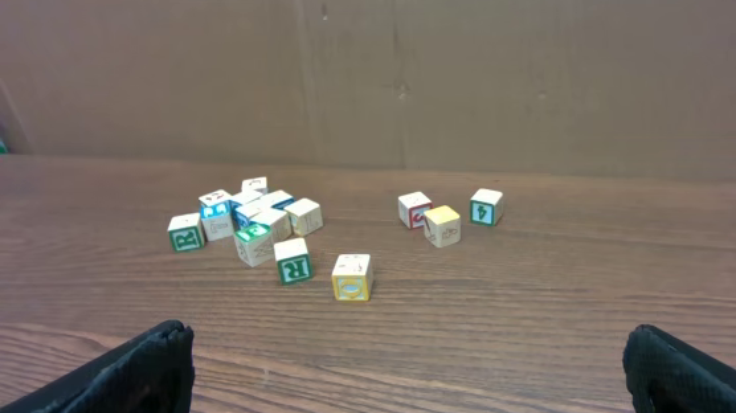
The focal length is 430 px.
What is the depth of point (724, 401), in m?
0.07
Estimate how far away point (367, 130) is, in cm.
63.9
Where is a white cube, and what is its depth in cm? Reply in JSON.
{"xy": [305, 211], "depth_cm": 48.2}
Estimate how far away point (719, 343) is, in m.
0.32
